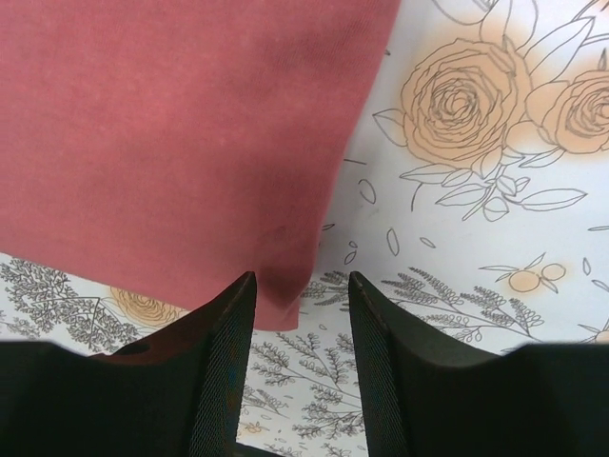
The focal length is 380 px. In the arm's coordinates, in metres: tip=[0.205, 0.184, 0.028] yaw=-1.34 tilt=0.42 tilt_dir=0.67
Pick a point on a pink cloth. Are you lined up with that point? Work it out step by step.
Pink cloth: at (176, 130)
Spot straight below the gripper: (308, 261)
Error right in the image ≈ -0.049 m
Error up in the image ≈ 0.055 m
Image right, in the arm's axes = (cos(yaw), sin(yaw)) = (cos(-1.34), sin(-1.34)) = (0.229, -0.973)
Image up, in the arm's axes = (-sin(yaw), cos(yaw)) = (0.973, 0.229)
Move = error right × image right + error up × image up = -0.049 × (0.229, -0.973) + 0.055 × (0.973, 0.229) = (0.042, 0.060) m
Target = tip + move = (0.205, 0.184) + (0.042, 0.060) = (0.247, 0.244) m
Distance to move = √(0.042² + 0.060²) = 0.073 m
Lined up (within 0.02 m)? 0.073 ≥ 0.02, so no
